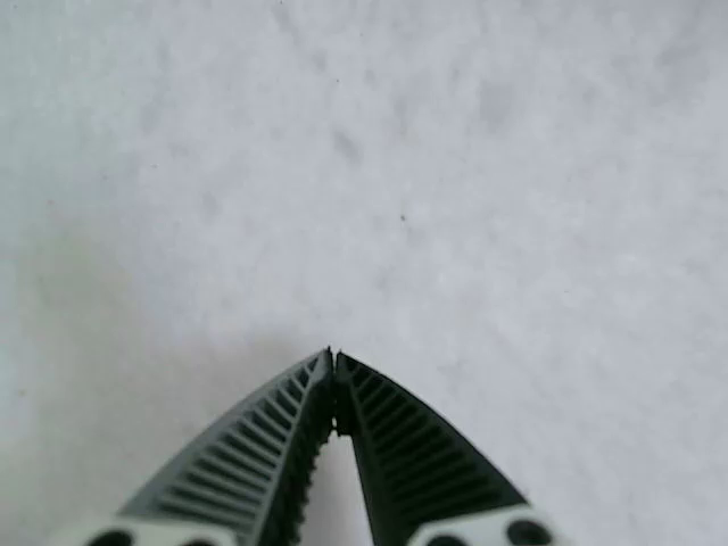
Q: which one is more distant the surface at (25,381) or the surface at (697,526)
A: The surface at (25,381)
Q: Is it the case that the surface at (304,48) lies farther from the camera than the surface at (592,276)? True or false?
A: True
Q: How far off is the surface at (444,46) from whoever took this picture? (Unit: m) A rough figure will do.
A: 0.16 m
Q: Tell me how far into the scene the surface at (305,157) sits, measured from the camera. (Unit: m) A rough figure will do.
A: 0.16 m
